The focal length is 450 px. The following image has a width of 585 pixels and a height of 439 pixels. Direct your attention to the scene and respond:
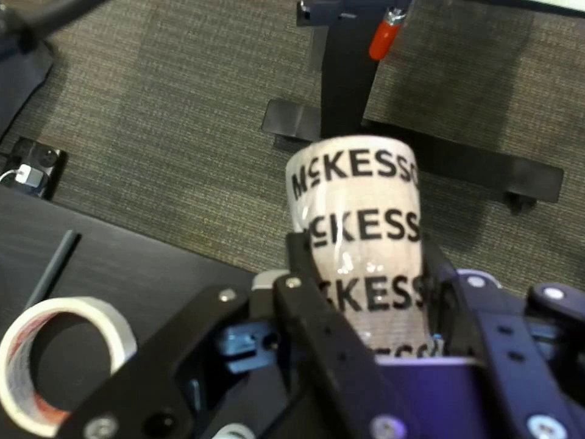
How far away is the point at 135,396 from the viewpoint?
0.084m

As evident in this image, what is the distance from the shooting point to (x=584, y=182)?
3.536 ft

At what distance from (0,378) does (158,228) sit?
0.816 meters

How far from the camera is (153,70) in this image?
3.867ft

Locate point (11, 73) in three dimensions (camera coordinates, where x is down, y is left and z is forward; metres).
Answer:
(-0.352, 0.677, 1.059)

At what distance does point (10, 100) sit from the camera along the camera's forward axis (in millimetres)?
1073

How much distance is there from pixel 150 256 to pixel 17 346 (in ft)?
0.373

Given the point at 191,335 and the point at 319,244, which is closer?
the point at 191,335

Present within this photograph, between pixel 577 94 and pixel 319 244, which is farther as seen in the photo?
pixel 577 94

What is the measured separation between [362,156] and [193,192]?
100.6 cm

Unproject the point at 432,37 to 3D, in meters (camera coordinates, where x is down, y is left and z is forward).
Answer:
(-0.467, -0.359, 1.159)

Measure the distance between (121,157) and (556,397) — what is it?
119.4 cm

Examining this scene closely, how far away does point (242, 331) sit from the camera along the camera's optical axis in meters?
0.115

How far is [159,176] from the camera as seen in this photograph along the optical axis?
1134mm

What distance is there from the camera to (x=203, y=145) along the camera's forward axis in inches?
44.80

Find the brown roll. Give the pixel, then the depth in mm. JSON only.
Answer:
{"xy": [361, 194], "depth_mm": 152}

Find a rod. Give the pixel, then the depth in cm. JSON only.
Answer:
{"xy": [50, 271], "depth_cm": 36.1}

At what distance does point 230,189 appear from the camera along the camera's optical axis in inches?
43.95

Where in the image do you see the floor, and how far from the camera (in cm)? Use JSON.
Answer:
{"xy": [180, 153], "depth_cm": 113.9}

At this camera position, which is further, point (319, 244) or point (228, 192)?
point (228, 192)

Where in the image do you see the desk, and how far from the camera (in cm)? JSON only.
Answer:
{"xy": [150, 269], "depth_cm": 35.9}
